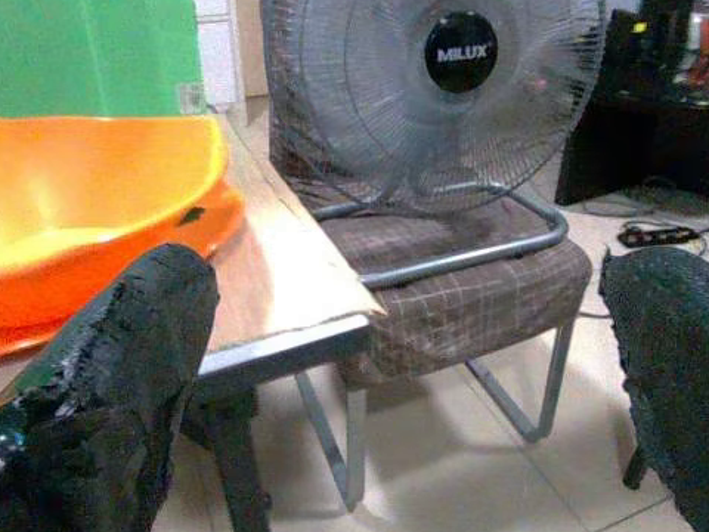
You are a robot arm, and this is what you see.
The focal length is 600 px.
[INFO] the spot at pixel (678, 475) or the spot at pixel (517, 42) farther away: the spot at pixel (517, 42)
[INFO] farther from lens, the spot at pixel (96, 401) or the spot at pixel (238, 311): the spot at pixel (238, 311)
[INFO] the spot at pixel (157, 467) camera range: 8 centimetres
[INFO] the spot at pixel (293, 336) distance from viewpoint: 27 centimetres
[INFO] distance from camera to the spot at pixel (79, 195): 34 centimetres
